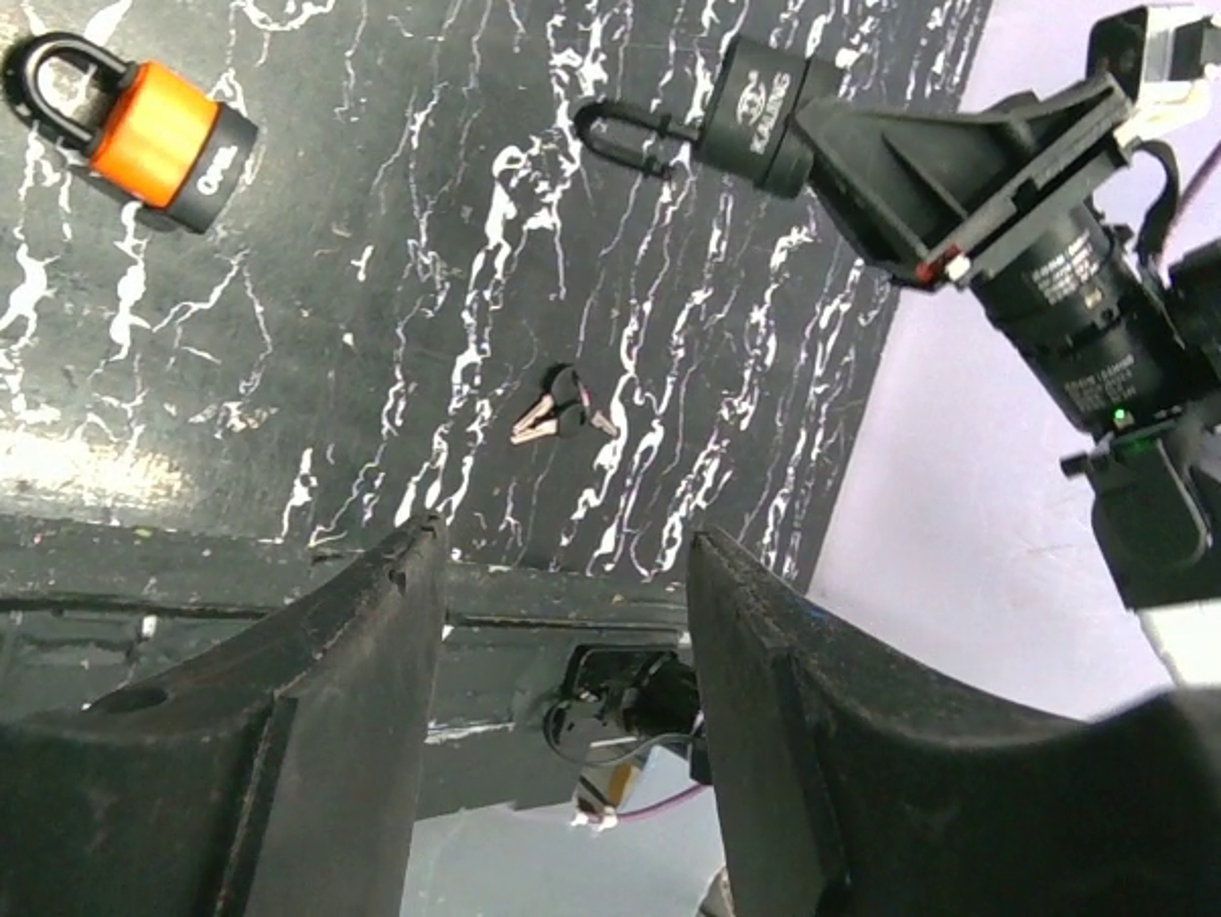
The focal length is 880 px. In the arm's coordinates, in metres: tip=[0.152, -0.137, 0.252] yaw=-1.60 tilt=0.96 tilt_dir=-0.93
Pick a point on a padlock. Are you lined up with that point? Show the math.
Padlock: pixel (171, 140)
Spot straight below the gripper: (50, 330)
Error right in the image ≈ 0.042 m
Error up in the image ≈ 0.062 m
Image right, in the arm's axes = (cos(yaw), sin(yaw)) = (cos(-1.60), sin(-1.60)) = (-0.029, -1.000)
Image up, in the arm's axes = (-sin(yaw), cos(yaw)) = (1.000, -0.029)
Move = error right × image right + error up × image up = 0.042 × (-0.029, -1.000) + 0.062 × (1.000, -0.029) = (0.061, -0.044) m
New position = tip + move = (0.152, -0.137) + (0.061, -0.044) = (0.213, -0.181) m
Distance to move = √(0.061² + (-0.044)²) = 0.075 m
Lined up (within 0.02 m)? 0.075 ≥ 0.02, so no
